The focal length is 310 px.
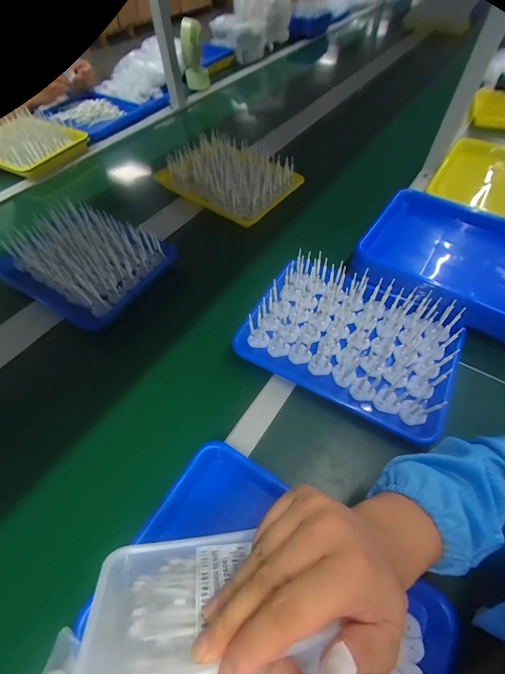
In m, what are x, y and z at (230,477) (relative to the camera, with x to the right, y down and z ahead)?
(-0.030, 0.192, 0.418)

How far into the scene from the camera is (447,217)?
24.80 inches

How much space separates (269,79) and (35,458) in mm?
1778

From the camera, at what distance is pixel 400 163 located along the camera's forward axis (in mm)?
969

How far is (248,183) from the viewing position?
730 millimetres

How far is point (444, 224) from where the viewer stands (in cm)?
62.8

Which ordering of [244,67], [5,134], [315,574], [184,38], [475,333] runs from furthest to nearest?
[244,67]
[184,38]
[5,134]
[475,333]
[315,574]

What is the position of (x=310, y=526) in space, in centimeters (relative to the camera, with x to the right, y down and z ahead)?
(3.8, 12.2, 19.7)

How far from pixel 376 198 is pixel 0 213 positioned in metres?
1.278

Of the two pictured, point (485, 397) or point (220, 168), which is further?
point (220, 168)

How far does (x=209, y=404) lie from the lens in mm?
824

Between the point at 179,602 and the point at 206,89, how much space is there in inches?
58.74

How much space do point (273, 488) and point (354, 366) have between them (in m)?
0.222

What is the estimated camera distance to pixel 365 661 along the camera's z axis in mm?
153

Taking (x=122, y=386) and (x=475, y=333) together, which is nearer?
(x=475, y=333)

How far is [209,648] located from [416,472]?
0.219 meters

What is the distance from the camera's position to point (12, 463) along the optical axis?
63.1 centimetres

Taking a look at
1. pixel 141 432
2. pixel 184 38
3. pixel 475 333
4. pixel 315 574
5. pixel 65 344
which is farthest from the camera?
pixel 184 38

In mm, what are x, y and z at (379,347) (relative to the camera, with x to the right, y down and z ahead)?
(210, 17, 505)

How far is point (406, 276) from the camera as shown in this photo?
520 millimetres

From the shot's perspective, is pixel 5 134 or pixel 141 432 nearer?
pixel 141 432

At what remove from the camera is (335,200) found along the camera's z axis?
1470 mm

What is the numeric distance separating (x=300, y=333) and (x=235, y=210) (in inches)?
14.71
